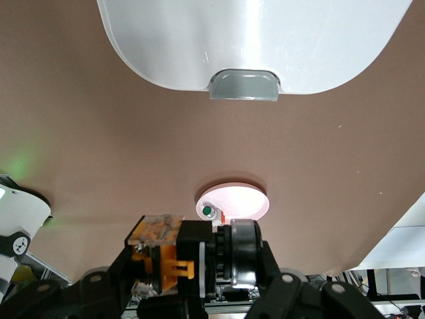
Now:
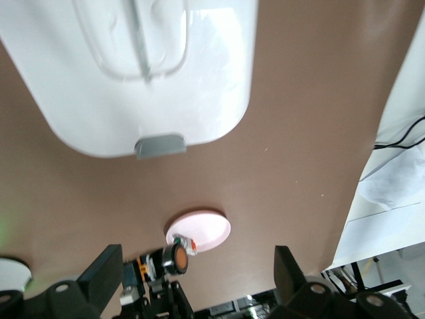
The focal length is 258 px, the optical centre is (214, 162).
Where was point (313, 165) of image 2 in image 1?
[385, 157]
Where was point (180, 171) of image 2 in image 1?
[233, 133]
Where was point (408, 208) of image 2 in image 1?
out of view
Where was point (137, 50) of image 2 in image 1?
out of view
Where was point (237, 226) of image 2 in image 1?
[275, 208]
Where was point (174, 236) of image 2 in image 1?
[205, 204]
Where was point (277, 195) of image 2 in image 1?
[331, 182]
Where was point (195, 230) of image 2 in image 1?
[229, 202]
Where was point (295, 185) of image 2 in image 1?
[355, 176]
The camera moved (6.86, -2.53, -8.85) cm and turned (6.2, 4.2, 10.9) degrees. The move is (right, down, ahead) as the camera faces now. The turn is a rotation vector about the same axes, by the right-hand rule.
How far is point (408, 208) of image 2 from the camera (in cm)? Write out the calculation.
In image 1: out of view, so can't triangulate
Depth ≈ 95.4 cm
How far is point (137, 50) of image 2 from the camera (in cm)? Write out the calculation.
In image 1: out of view, so can't triangulate
Depth ≈ 25.3 cm
